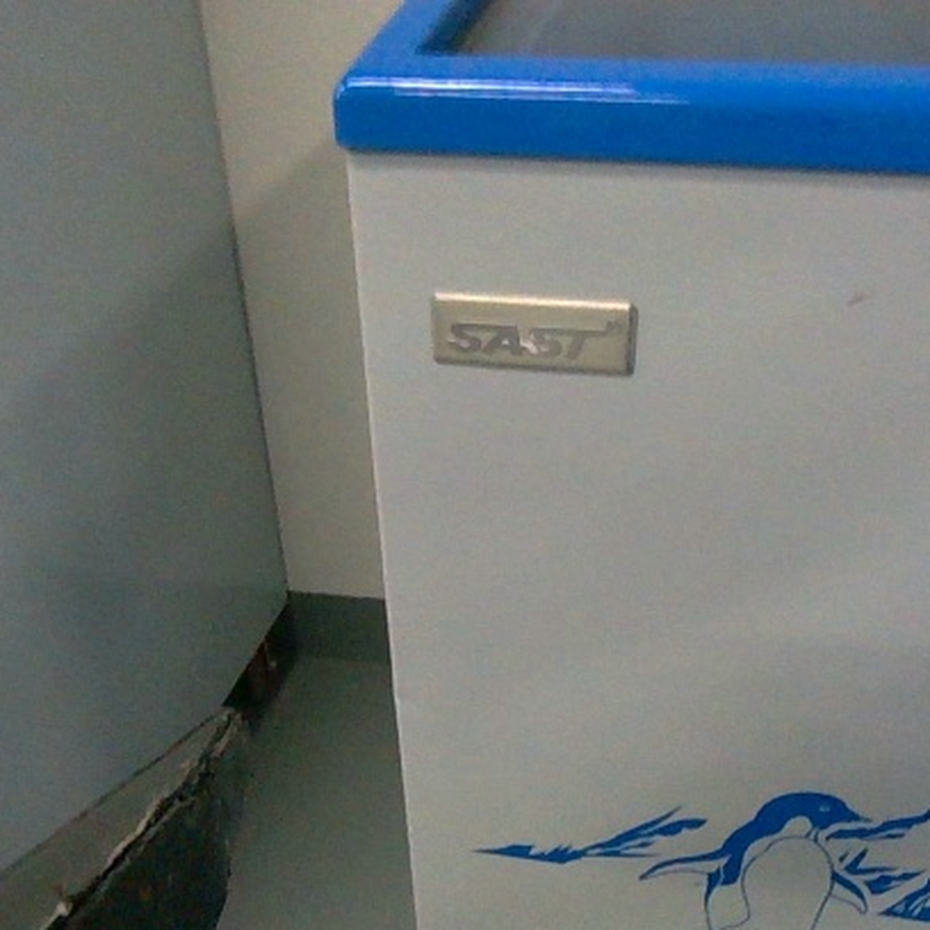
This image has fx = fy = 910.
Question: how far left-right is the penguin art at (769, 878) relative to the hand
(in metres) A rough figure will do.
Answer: right by 0.11

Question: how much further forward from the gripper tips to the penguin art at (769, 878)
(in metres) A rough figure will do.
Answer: 0.22

